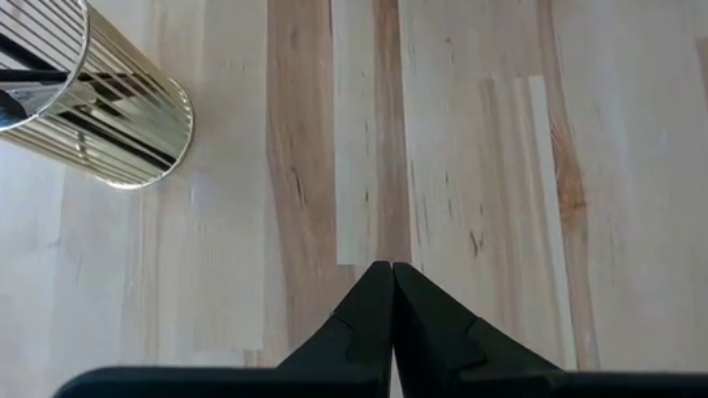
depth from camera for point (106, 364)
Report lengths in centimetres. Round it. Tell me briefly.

Seen from the camera, point (106, 364) lies at a depth of 25 centimetres.

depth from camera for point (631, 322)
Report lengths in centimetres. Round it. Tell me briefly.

Seen from the camera, point (631, 322) lies at a depth of 23 centimetres.

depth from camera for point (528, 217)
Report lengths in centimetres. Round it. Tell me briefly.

Seen from the camera, point (528, 217) lies at a depth of 25 centimetres.

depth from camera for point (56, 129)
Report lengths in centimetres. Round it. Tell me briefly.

Seen from the camera, point (56, 129) lies at a depth of 20 centimetres.

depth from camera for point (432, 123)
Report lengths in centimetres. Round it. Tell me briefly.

Seen from the camera, point (432, 123) lies at a depth of 27 centimetres.

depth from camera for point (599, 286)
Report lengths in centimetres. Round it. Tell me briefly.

Seen from the camera, point (599, 286) lies at a depth of 24 centimetres.

